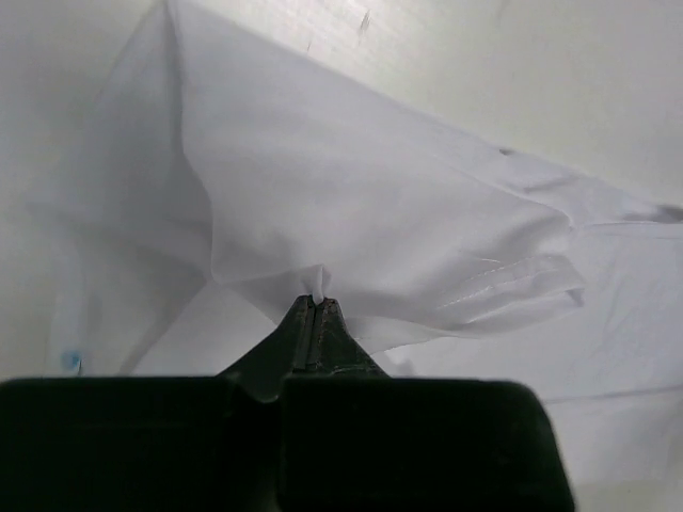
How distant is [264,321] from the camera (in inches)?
9.20

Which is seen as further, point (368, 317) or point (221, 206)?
point (368, 317)

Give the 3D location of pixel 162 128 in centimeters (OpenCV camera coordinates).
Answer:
(-7.1, -5.5, 17.3)

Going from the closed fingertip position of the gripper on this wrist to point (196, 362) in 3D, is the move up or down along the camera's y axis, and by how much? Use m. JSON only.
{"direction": "down", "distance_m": 0.041}

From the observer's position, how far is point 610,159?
0.781ft

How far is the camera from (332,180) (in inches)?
7.96

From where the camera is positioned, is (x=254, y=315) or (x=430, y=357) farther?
(x=430, y=357)

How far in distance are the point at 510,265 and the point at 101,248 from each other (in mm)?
226

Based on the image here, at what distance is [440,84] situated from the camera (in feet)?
0.631

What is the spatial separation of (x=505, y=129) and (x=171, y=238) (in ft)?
0.570

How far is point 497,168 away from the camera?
0.221m

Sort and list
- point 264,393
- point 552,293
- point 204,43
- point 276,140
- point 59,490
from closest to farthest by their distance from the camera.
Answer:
point 59,490
point 264,393
point 204,43
point 276,140
point 552,293

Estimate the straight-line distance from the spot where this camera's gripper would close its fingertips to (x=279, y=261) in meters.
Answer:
0.070

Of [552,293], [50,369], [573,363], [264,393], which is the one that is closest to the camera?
[264,393]

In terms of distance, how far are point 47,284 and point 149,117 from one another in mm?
94

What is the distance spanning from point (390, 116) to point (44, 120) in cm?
14.3

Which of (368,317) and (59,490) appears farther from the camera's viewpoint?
(368,317)

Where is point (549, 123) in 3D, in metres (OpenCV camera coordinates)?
(0.112, -0.071, 0.216)

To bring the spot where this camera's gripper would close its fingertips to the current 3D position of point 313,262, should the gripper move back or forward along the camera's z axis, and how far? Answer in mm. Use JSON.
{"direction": "forward", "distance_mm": 70}

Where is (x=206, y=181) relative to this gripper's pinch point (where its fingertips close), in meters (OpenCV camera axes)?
(-0.052, -0.052, 0.039)

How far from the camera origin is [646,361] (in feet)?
1.162

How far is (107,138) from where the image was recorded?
16.9 cm

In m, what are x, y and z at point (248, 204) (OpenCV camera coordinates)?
(-0.040, -0.026, 0.197)

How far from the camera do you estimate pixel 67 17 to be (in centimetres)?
14.7

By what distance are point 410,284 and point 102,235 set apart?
162mm

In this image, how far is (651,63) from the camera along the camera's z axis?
21.4 cm

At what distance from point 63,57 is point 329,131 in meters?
0.106
